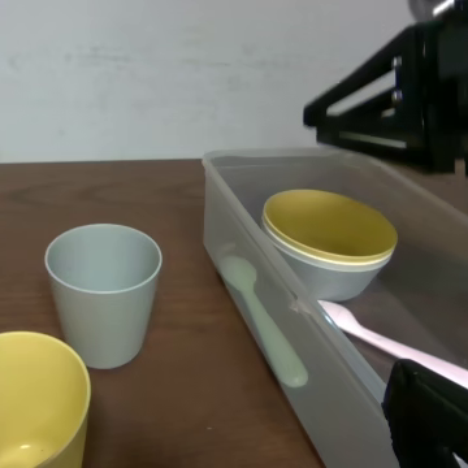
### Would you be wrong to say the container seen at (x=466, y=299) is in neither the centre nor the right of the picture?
yes

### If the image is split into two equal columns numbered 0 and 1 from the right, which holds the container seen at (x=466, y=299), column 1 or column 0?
column 0

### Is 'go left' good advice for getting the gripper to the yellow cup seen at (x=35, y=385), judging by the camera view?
yes

